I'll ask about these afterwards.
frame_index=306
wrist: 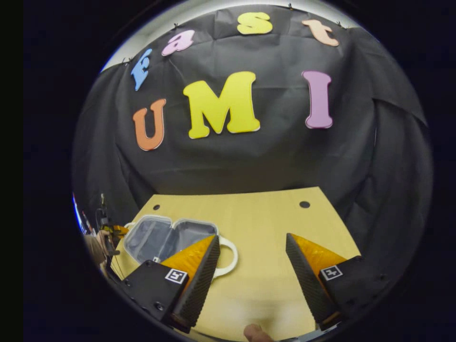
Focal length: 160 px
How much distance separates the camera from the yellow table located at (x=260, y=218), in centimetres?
Approx. 63.2cm

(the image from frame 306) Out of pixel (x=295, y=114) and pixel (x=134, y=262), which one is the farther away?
Pixel (x=295, y=114)

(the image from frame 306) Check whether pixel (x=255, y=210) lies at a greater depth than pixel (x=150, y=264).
Yes

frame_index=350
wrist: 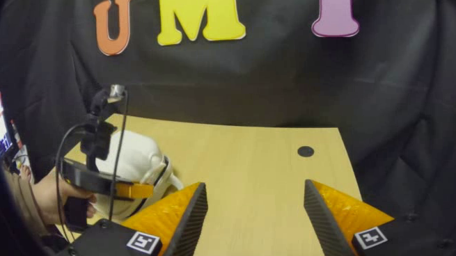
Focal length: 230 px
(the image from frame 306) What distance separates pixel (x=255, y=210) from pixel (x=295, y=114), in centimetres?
Approx. 52.8cm

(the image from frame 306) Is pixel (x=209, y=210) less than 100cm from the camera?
Yes

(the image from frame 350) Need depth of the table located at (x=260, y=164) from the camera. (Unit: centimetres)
Approx. 69.3cm

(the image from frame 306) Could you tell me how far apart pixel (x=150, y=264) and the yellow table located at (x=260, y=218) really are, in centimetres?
Approx. 61.0cm

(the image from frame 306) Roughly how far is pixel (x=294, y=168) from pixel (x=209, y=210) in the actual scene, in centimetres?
Approx. 48.4cm

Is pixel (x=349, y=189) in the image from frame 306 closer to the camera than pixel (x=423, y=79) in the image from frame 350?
No

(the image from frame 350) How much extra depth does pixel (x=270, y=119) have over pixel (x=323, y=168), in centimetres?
Approx. 18.7cm

